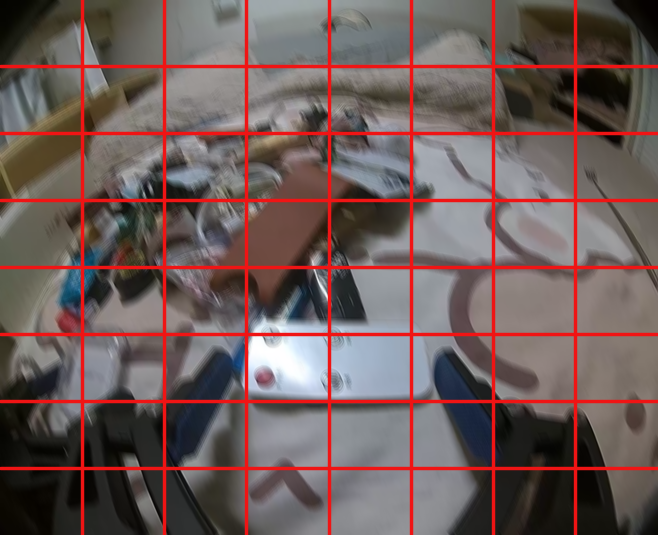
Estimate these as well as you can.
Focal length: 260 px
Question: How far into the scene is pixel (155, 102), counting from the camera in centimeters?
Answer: About 56.1 cm

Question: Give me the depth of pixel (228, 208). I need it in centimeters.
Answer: About 20.4 cm

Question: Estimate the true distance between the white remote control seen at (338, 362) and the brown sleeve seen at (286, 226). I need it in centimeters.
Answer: About 8.5 cm

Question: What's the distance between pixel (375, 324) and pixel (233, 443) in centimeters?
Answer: About 8.8 cm

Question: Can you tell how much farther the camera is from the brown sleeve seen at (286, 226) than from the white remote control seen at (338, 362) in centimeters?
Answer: About 4.5 cm

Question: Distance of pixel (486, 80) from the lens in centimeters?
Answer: About 35.0 cm

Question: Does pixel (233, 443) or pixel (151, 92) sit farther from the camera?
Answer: Pixel (151, 92)

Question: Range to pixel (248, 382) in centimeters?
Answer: About 10.5 cm

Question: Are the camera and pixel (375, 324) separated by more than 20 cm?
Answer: No

